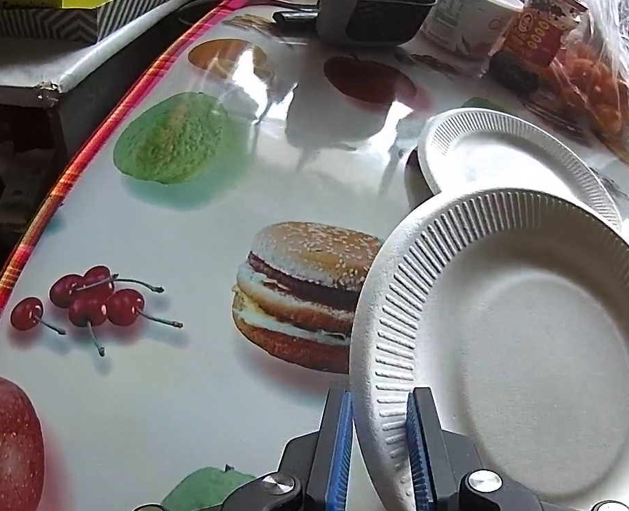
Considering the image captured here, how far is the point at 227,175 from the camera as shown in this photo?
0.237 meters

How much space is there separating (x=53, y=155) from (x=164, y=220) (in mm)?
422

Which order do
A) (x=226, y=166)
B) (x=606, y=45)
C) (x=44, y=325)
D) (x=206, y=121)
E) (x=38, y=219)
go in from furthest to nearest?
(x=606, y=45), (x=206, y=121), (x=226, y=166), (x=38, y=219), (x=44, y=325)

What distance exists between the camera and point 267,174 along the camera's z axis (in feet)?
0.800

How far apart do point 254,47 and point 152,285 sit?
0.805 feet

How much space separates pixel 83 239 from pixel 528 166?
1.026ft

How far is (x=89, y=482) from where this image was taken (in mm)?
131

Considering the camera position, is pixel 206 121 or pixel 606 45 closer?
pixel 206 121

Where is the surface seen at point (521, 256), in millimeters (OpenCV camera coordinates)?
(88, -1, 167)

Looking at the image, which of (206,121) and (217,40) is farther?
(217,40)

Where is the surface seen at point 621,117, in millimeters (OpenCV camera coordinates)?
(367, -183, 400)

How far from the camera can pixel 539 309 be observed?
160mm

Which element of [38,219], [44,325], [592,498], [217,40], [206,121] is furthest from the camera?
[217,40]

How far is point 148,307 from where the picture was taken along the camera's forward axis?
18.0cm

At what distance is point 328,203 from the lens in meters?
0.240

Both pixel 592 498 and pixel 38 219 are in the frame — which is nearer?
pixel 592 498

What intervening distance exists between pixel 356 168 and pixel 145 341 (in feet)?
0.534

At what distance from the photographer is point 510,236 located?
0.165m

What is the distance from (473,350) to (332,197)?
0.128 metres

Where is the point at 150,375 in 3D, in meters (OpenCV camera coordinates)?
(-0.070, 0.048, 0.162)

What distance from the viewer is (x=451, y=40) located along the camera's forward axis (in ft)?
1.399

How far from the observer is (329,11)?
1.088 feet

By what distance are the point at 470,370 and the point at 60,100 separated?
14.92 inches
